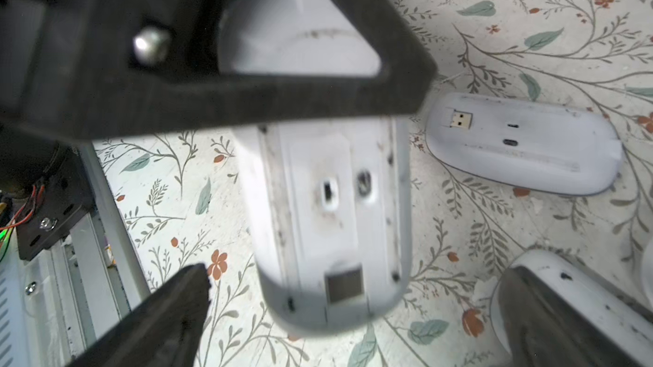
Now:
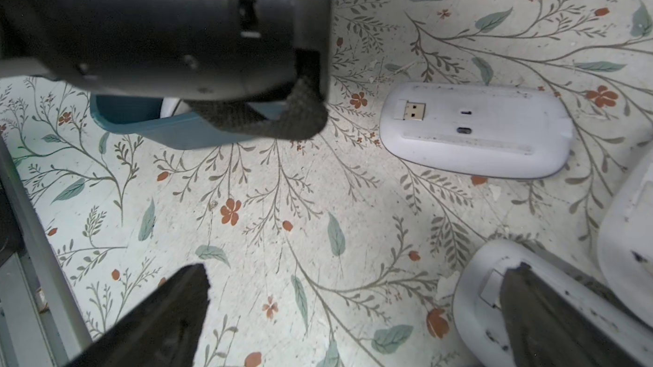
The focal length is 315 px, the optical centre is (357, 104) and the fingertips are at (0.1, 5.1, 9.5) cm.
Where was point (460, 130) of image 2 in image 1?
[506, 142]
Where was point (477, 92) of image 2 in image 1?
[525, 107]
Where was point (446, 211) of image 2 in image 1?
[486, 219]
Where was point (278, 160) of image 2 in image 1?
[326, 154]
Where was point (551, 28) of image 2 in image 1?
[603, 51]
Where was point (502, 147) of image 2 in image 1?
[548, 162]
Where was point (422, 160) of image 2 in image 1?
[466, 167]
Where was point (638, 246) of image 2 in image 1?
out of view
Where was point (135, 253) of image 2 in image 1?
[192, 225]
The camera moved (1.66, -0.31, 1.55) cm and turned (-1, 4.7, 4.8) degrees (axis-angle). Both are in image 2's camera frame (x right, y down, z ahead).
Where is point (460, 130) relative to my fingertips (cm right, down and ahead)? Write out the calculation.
Match in image 1: (506, 142)
Lens distortion: small
Corrected for the turn = (506, 142) rotated by (1, -4.7, -4.8) degrees = (478, 124)
Parallax in x = 478 - 460 = 18 px
Pixels from centre = 478 - 357 = 121 px
Depth = (focal length * move right - pixels from centre * move ahead) / parallax = (315 * 1.66 - 121 * 1.55) / 18 = (522.9 - 187.55) / 18 = 335.35 / 18 = 18.6 cm
Right of the camera = (x - centre x) * depth / focal length = (460 - 357) * 18.6 / 315 = 6.1 cm
Down from the camera = (y - centre y) * depth / focal length = (130 - 104) * 18.6 / 315 = 1.5 cm
From the fingertips = (right, down, depth) - fingertips = (6.1, 1.5, 18.6) - (0.1, 5.1, 9.5) = (6.0, -3.6, 9.1) cm
Is that point where the fingertips would close? no
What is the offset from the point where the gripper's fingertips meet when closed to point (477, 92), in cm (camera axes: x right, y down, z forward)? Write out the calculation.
Match in image 1: (525, 107)
Lens distortion: small
Corrected for the turn = (525, 107) rotated by (1, -4.7, -4.8) degrees = (493, 89)
Parallax in x = 493 - 477 = 16 px
Pixels from centre = 493 - 357 = 136 px
Depth = (focal length * move right - pixels from centre * move ahead) / parallax = (315 * 1.66 - 136 * 1.55) / 16 = (522.9 - 210.8) / 16 = 312.1 / 16 = 19.5 cm
Right of the camera = (x - centre x) * depth / focal length = (477 - 357) * 19.5 / 315 = 7.4 cm
Down from the camera = (y - centre y) * depth / focal length = (92 - 104) * 19.5 / 315 = -0.7 cm
From the fingertips = (right, down, depth) - fingertips = (7.4, -0.7, 19.5) - (0.1, 5.1, 9.5) = (7.3, -5.8, 10.0) cm
Is that point where the fingertips would close? no
